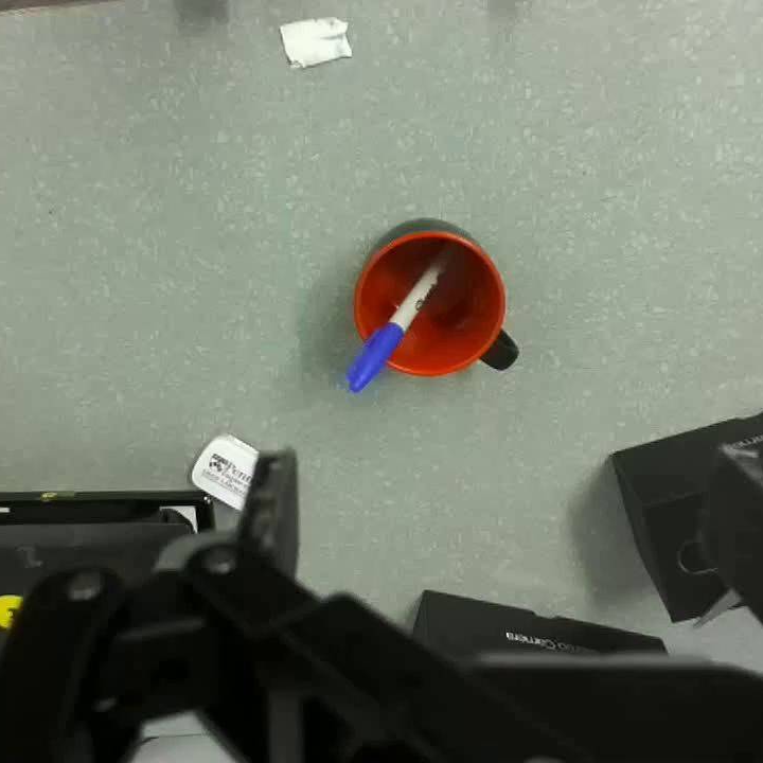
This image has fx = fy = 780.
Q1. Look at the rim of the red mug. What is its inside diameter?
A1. About 85 millimetres

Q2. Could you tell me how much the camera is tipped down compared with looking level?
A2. About 66 deg

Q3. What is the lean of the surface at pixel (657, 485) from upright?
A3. About 8 deg

